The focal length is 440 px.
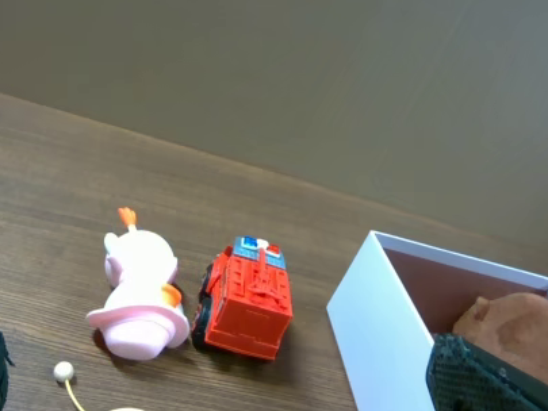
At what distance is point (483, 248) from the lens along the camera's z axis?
68.1cm

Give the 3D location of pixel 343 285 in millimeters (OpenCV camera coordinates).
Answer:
(60, 72, 403)

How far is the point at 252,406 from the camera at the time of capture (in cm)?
29.7

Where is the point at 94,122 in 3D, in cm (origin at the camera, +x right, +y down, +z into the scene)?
(-24.5, -11.3, 57.1)

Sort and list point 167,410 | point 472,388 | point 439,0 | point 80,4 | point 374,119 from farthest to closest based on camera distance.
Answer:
point 374,119 → point 439,0 → point 80,4 → point 167,410 → point 472,388

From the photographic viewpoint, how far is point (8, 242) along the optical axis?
1.089 feet

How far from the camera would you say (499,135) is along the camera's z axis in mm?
641

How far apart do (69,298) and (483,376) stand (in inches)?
11.80

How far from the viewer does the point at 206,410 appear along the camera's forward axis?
281 mm

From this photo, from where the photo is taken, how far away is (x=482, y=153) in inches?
25.76

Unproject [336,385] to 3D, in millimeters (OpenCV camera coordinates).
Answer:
(46, 137, 342)

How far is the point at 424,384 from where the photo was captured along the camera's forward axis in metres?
0.264

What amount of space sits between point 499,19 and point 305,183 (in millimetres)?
312

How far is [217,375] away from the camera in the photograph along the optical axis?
0.307 meters

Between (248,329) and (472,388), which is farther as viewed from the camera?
(248,329)

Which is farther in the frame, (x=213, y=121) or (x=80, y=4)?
(x=213, y=121)

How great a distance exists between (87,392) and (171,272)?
3.87 inches

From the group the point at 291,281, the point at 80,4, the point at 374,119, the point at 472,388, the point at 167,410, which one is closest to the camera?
the point at 472,388

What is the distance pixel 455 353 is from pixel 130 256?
258mm

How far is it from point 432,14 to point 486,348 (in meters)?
0.386

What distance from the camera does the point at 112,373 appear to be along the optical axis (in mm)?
274

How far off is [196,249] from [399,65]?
0.357 meters

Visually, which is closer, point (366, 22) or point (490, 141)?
point (366, 22)
